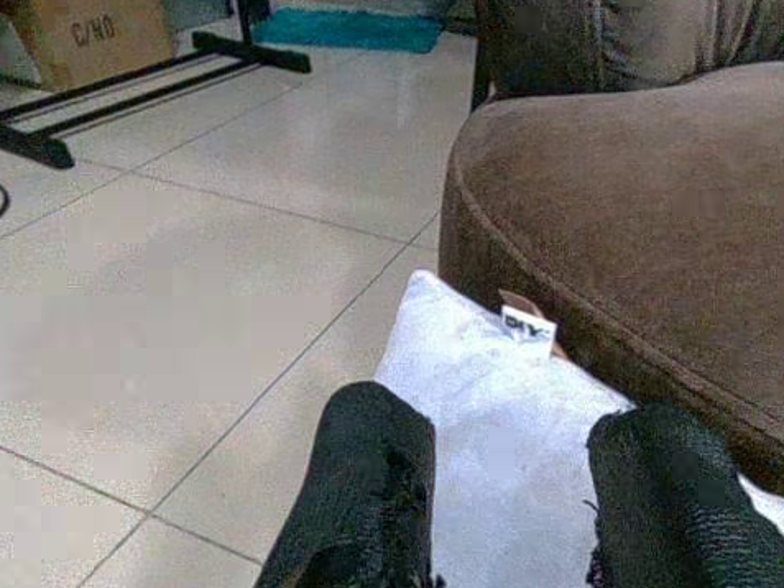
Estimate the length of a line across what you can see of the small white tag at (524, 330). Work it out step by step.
True span ≈ 2.3 cm
Endpoints: (503, 322), (552, 341)
Span in pixels = √((552 - 503)² + (341 - 322)²) = 53 px
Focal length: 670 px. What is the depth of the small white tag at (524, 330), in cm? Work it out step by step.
Distance from the camera = focal length · true span / span in pixels = 670 · 2.3 / 53 = 29.1 cm
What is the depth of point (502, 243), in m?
0.34
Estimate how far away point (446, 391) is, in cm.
26.5
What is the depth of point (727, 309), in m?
0.26
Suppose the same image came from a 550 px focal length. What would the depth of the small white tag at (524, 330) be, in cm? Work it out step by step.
Distance from the camera = focal length · true span / span in pixels = 550 · 2.3 / 53 = 23.9 cm
